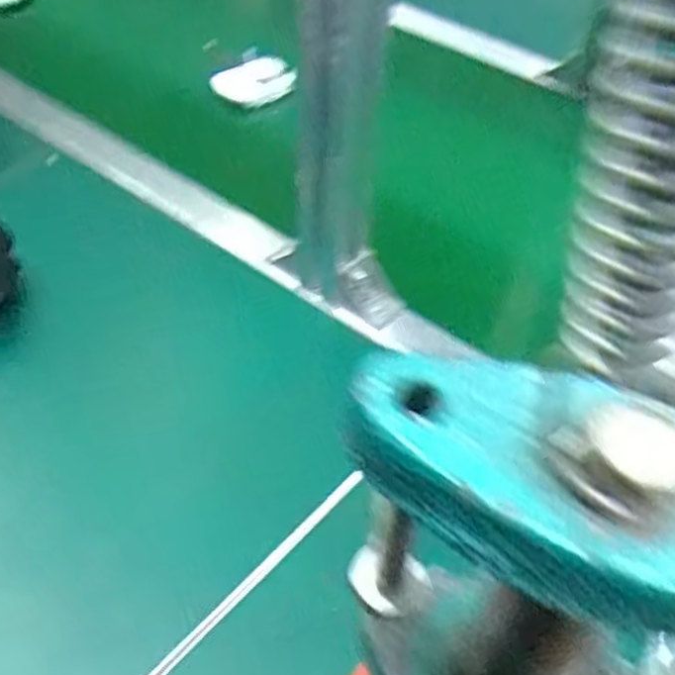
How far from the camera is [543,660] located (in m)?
0.131

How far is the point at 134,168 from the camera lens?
69.8 cm

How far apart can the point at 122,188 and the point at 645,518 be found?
0.652m

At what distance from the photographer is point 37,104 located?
0.743 metres

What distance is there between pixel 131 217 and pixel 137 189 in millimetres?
31

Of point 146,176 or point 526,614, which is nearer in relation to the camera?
point 526,614

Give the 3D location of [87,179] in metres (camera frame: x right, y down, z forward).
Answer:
(-0.221, -0.139, 0.705)

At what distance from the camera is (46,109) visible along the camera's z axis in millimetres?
732

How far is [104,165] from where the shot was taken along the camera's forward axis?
709mm

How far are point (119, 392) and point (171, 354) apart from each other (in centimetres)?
5.6

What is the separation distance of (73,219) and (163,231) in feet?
0.300

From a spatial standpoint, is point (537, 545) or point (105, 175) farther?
point (105, 175)

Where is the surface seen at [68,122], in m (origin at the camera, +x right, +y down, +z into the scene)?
(-0.242, -0.193, 0.718)

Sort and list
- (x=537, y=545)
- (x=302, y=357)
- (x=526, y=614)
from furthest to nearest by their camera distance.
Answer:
(x=302, y=357)
(x=526, y=614)
(x=537, y=545)

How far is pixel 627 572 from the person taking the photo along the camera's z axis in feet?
0.324

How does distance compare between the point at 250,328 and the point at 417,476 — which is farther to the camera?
the point at 250,328

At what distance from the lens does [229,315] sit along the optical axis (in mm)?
693

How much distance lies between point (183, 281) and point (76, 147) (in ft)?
0.518

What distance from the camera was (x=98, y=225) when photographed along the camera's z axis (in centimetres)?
69.9

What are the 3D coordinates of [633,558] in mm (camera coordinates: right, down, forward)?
(37, 28, 100)

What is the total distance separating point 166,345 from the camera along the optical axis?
0.710m

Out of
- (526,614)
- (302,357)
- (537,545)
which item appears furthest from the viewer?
(302,357)
